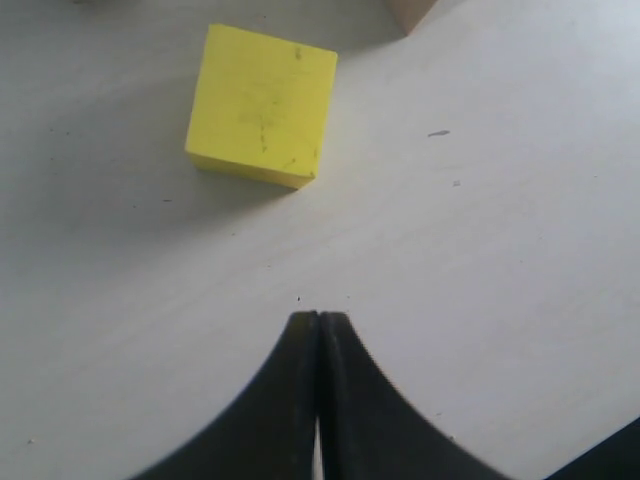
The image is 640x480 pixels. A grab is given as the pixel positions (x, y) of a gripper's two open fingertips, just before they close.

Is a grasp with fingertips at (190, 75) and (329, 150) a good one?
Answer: Yes

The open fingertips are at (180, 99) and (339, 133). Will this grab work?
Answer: Yes

